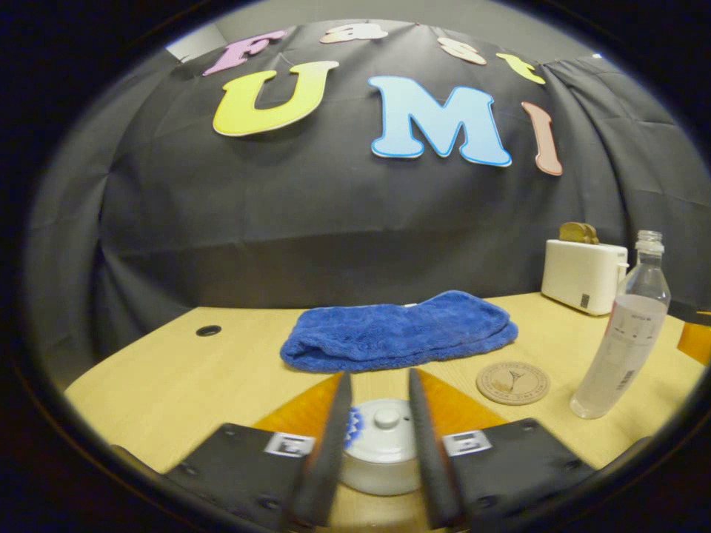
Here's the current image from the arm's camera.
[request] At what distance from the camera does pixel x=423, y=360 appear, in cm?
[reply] 28.4 cm.
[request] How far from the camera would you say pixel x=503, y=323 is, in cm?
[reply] 29.6 cm.
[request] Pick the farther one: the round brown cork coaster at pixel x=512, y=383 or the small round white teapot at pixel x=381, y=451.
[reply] The round brown cork coaster.
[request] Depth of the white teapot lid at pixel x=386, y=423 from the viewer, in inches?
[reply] 3.4 in.
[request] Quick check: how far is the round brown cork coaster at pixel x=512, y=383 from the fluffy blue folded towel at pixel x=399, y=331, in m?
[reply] 0.182 m.
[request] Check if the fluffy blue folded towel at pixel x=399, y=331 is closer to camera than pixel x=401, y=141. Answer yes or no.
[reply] Yes.
